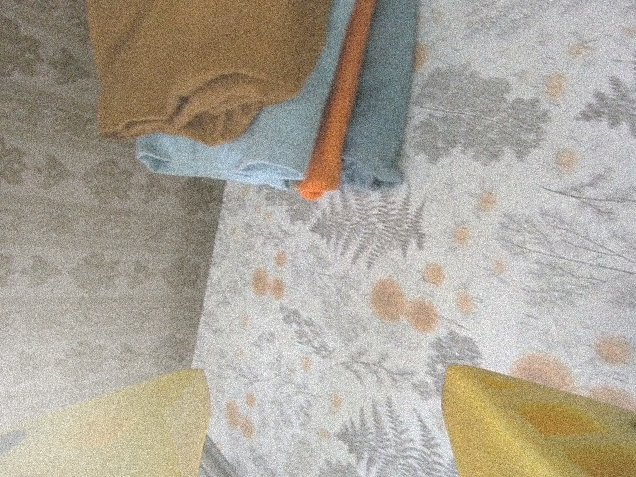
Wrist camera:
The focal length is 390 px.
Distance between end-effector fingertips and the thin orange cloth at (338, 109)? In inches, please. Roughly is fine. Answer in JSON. {"value_in": 12}
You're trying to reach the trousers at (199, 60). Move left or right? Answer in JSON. {"value": "left"}
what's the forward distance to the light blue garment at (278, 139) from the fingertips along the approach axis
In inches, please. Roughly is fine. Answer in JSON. {"value_in": 10}
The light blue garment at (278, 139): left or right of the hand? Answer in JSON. {"value": "left"}
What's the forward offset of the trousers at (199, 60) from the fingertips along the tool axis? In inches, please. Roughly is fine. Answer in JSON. {"value_in": 11}
